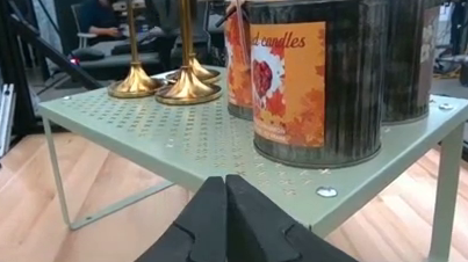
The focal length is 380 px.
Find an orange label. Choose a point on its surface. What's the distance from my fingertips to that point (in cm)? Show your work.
Where the fingertips would meet: at (227, 191), depth ≈ 10.9 cm
Orange label: at (288, 44), depth ≈ 17.1 cm
Forward = object depth − fingertip depth = 17.1 − 10.9 = 6.2 cm
Right of the fingertips ≈ 3.3 cm
Down from the fingertips ≈ -5.6 cm
Total distance = √(forward² + right² + down²) = √(6.2² + 3.3² + (-5.6)²) = 9.0 cm
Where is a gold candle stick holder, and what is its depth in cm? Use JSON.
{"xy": [138, 86], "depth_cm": 39.1}
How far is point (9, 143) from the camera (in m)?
0.739
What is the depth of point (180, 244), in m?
0.067
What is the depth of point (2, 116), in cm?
70.4
